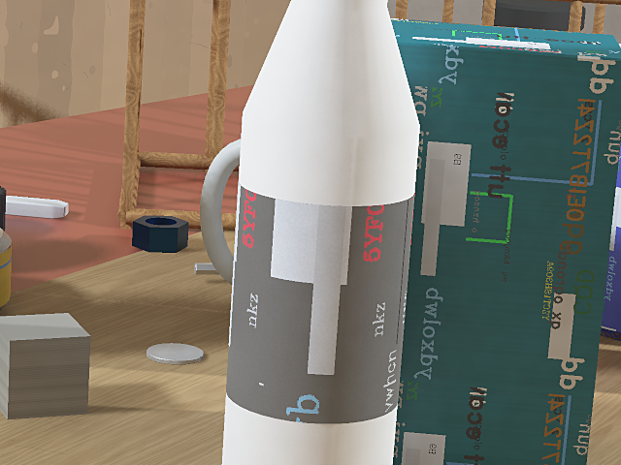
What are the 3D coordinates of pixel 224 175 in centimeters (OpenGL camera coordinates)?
(-3.8, 2.5, -86.7)

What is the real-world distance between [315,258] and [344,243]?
1.1cm

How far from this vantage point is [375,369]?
653mm

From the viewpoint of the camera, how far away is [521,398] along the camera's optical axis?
704mm

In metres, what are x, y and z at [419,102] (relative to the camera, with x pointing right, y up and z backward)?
(0.038, 0.046, -0.682)

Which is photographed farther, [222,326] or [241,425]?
[222,326]

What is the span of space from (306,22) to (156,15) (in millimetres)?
942

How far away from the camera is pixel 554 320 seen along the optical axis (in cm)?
69.7

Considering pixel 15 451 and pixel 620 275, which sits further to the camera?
pixel 620 275

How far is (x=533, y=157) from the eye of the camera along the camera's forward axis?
26.90 inches

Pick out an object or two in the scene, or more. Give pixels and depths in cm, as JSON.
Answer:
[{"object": "cube", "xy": [43, 366], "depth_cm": 75.0}, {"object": "nut", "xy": [160, 233], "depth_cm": 100.9}]

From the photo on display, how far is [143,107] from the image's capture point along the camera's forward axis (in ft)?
4.66

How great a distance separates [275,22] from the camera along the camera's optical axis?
5.580 feet

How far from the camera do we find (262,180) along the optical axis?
63.9cm

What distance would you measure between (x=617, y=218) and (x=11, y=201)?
354mm

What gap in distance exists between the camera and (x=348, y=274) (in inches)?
25.12

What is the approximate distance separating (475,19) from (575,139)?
10.602 ft

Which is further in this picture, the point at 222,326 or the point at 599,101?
the point at 222,326
